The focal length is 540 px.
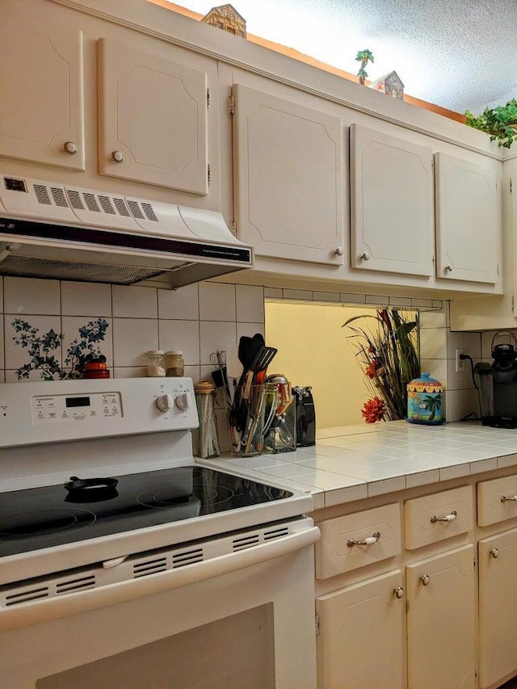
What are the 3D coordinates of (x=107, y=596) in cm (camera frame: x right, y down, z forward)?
(-25, 42, 91)

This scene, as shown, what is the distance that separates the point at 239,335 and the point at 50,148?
879 mm

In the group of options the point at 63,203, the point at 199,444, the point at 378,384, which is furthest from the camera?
the point at 378,384

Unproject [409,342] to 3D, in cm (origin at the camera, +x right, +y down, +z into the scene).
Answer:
(75, -1, 271)

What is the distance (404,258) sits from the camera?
2.01m

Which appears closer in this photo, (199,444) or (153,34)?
(153,34)

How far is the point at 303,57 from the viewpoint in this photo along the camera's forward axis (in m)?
2.40

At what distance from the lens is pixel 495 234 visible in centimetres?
236

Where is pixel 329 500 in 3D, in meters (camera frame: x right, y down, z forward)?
(0.17, 0.37, 1.31)

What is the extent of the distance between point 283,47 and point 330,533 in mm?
1996

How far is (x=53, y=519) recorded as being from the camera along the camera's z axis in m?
1.10

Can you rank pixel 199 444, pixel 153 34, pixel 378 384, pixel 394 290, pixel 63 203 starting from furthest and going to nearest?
pixel 378 384 > pixel 394 290 > pixel 199 444 > pixel 153 34 > pixel 63 203

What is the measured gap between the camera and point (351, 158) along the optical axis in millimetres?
1860

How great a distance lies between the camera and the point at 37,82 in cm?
125

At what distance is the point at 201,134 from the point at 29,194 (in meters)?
0.54

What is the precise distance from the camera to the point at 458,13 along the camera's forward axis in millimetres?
2068

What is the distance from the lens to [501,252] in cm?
240

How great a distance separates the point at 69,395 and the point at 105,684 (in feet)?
2.35

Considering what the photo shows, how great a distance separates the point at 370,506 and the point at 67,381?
0.87 metres

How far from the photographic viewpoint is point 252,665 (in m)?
1.13

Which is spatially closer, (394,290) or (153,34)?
(153,34)

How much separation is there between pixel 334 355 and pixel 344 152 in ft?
5.56

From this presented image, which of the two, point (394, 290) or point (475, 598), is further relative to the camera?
point (394, 290)
